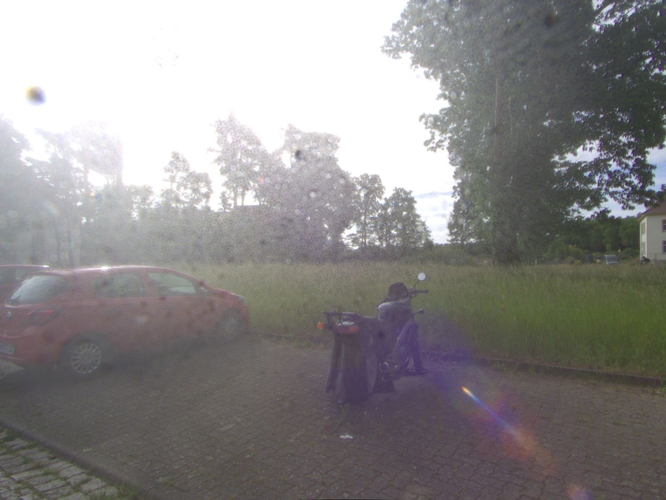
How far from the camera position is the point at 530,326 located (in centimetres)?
589

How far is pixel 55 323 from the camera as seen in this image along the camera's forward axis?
528 centimetres

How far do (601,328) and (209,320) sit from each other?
624 centimetres

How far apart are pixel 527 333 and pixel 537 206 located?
49.8ft

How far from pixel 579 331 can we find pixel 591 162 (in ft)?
75.1

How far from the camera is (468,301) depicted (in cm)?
681

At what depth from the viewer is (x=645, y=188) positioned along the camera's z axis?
2224cm

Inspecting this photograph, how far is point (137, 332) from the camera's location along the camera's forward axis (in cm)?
613

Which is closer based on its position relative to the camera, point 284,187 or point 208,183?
point 284,187

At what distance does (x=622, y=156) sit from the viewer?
75.0 ft

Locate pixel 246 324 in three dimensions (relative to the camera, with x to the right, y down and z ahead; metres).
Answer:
(-1.70, 1.40, 8.06)

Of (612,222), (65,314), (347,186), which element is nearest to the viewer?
(65,314)

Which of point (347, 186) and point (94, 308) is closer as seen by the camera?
point (94, 308)

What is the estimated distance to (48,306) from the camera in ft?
17.3

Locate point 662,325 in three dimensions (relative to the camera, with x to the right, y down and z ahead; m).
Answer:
(4.47, 0.98, 5.38)

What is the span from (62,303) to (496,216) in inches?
875

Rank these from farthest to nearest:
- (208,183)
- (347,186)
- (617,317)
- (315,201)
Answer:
(208,183), (315,201), (347,186), (617,317)

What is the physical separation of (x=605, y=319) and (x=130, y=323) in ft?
23.0

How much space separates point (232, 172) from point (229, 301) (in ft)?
144

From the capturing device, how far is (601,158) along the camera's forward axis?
78.0ft

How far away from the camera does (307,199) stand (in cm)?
5532

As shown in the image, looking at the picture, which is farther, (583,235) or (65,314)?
(583,235)

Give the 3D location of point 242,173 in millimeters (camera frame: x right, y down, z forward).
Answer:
(-10720, -8791, 49171)
